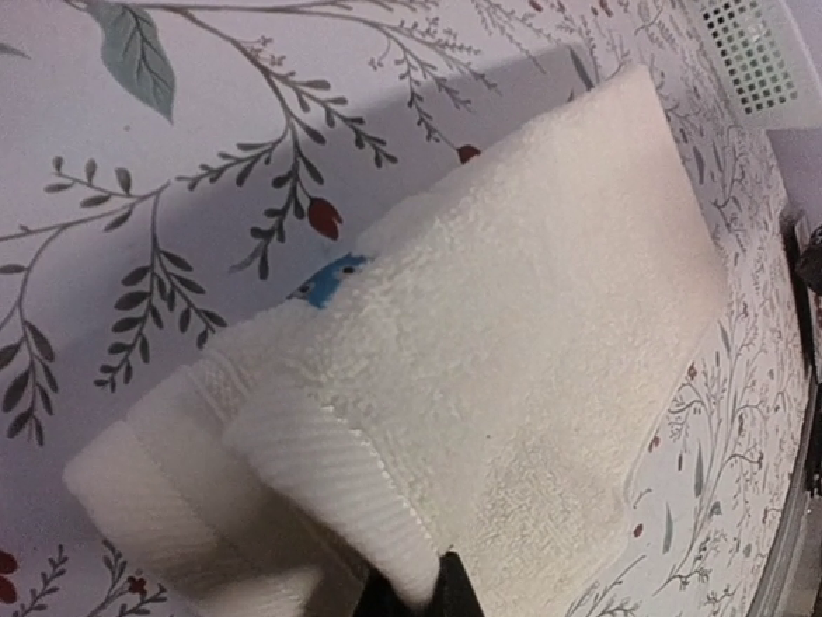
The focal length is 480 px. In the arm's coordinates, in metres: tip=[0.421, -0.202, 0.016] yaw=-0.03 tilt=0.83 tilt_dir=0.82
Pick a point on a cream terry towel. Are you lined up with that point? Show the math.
Cream terry towel: pixel (543, 391)
Where the gripper would land if lowered vertically: (380, 553)
Error right in the image ≈ 0.056 m
Error up in the image ≈ 0.039 m
Image right, in the arm's axes = (cos(yaw), sin(yaw)) = (cos(-0.03), sin(-0.03)) = (1.000, -0.030)
Image up, in the arm's axes = (-sin(yaw), cos(yaw)) = (0.030, 1.000)
Move = error right · image right + error up · image up = 0.056 · (1.000, -0.030) + 0.039 · (0.030, 1.000) = (0.057, 0.037) m
New position = tip + move = (0.421, -0.202) + (0.057, 0.037) = (0.478, -0.165) m
Length of the move = √(0.057² + 0.037²) = 0.068 m
Lined up (within 0.02 m)? 0.068 ≥ 0.02, so no
